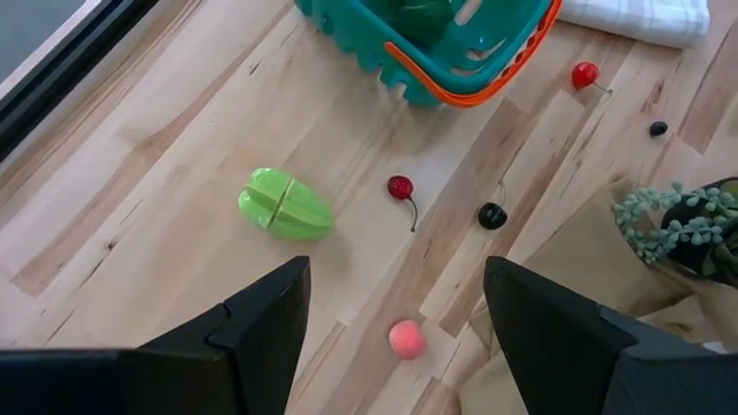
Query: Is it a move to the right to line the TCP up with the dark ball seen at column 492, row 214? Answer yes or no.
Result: Yes.
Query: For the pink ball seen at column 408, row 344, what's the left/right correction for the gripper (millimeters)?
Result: Right 21 mm.
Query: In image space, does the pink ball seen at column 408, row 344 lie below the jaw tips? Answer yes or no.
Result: Yes.
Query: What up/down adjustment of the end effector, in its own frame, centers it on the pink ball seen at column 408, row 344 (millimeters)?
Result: Down 159 mm.
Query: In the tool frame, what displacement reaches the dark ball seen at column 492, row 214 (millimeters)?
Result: Right 103 mm / down 68 mm / forward 233 mm.
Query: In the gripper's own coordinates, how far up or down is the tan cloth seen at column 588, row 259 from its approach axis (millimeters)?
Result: Down 119 mm.
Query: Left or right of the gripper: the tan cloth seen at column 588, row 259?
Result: Right.
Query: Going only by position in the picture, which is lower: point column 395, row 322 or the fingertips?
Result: Point column 395, row 322.
